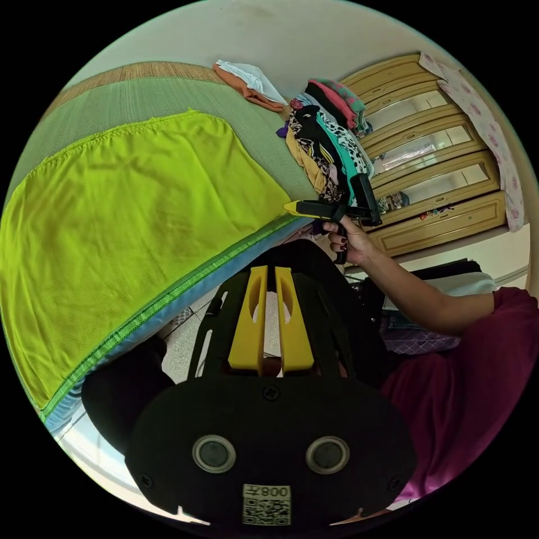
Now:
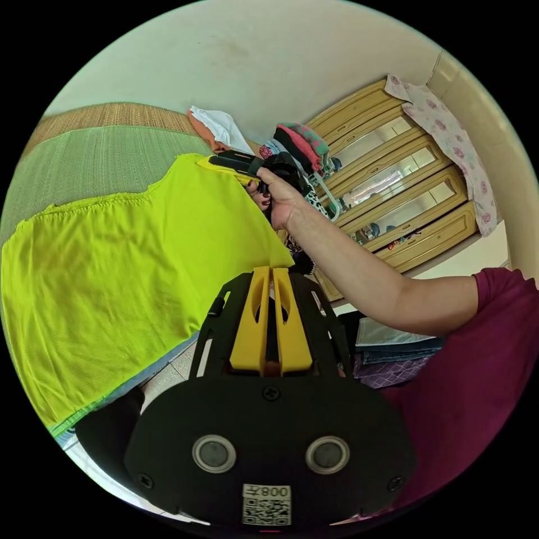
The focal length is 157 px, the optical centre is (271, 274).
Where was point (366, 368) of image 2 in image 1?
[392, 332]
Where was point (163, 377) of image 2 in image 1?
[186, 328]
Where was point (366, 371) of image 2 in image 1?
[392, 335]
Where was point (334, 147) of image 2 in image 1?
[369, 107]
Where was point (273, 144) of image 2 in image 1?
[305, 97]
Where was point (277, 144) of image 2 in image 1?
[309, 98]
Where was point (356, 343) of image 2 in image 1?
[383, 306]
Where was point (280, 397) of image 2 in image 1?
on the gripper
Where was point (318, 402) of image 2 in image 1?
on the gripper
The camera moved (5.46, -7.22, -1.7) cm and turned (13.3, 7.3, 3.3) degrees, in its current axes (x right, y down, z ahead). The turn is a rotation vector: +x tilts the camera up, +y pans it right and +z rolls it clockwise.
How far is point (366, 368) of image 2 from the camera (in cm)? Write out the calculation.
In image 1: (392, 332)
Lens distortion: too large to triangulate
Estimated depth ≈ 58.5 cm
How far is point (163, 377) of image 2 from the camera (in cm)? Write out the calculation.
In image 1: (186, 328)
Lens distortion: too large to triangulate
Estimated depth ≈ 57.2 cm
